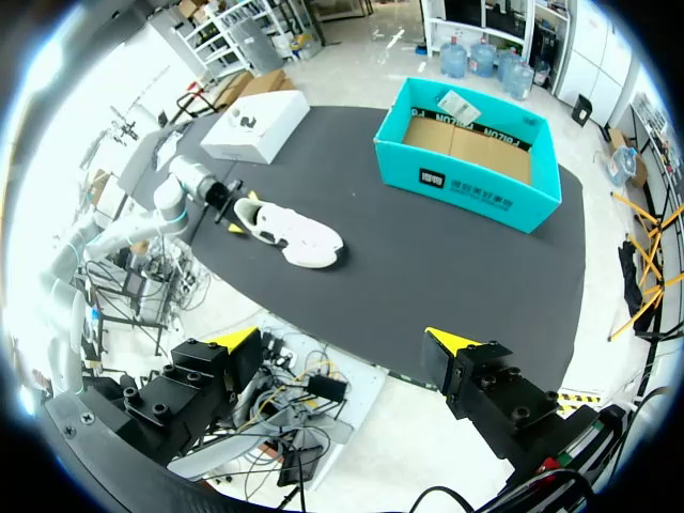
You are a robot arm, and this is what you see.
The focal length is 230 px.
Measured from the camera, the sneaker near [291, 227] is 0.487 metres away.
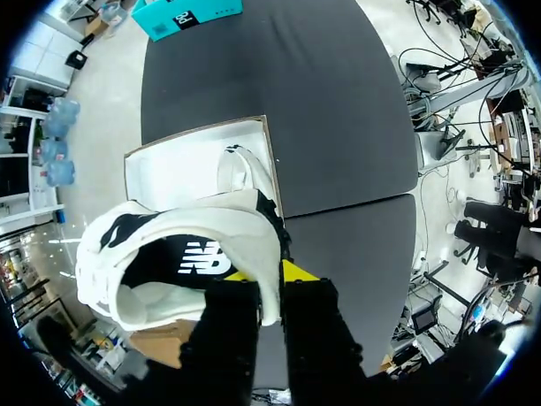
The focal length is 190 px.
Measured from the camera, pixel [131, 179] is 0.288 metres away.
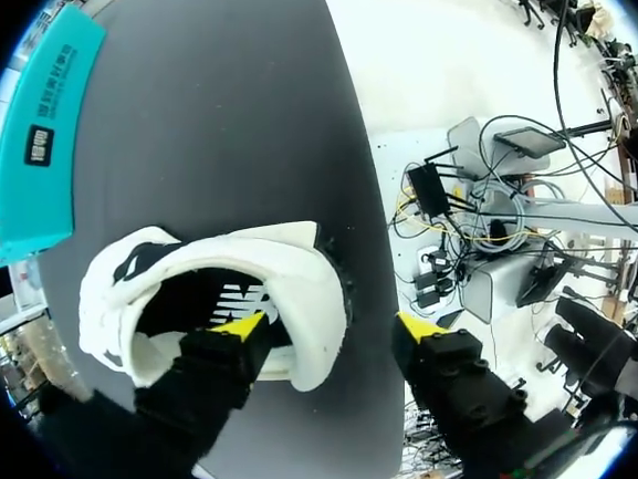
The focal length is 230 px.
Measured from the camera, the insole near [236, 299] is 0.150 metres away.
